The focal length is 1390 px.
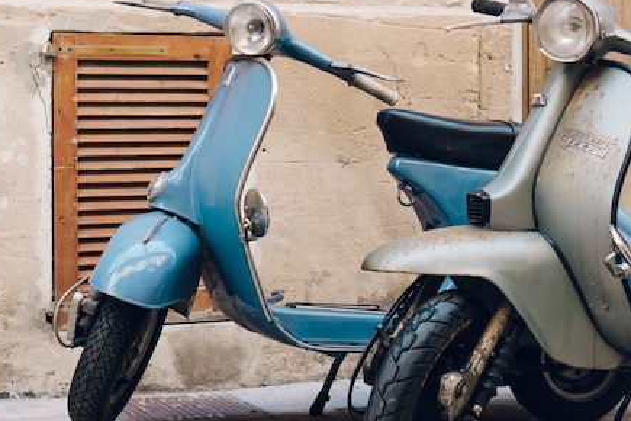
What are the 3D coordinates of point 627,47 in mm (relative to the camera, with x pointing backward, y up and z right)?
(-3774, 446, 852)

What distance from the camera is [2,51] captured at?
520cm

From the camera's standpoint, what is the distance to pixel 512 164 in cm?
383

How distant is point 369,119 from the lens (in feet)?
18.3

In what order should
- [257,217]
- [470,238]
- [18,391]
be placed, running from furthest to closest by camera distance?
1. [18,391]
2. [257,217]
3. [470,238]

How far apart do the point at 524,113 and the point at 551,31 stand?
2247 millimetres

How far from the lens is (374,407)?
139 inches

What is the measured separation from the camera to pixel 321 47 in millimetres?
5525

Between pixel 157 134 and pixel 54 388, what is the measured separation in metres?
1.04

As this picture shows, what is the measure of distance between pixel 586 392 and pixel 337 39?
1765mm

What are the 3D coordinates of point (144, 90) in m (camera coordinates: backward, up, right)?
(-5.35, 0.46, -0.66)

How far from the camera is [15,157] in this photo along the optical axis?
5.21m

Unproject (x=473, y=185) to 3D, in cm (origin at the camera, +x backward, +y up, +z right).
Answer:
(-466, 9, 53)

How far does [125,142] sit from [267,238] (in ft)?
2.20

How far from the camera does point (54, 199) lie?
17.2ft

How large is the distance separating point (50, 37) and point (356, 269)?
4.90 ft

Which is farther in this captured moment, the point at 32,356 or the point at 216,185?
the point at 32,356

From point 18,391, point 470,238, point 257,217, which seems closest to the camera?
point 470,238

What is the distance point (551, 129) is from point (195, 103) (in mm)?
1934

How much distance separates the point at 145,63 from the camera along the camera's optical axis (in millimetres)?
5349

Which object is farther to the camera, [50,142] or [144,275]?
[50,142]

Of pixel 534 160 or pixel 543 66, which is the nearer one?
pixel 534 160

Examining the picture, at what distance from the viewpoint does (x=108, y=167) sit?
17.4 feet
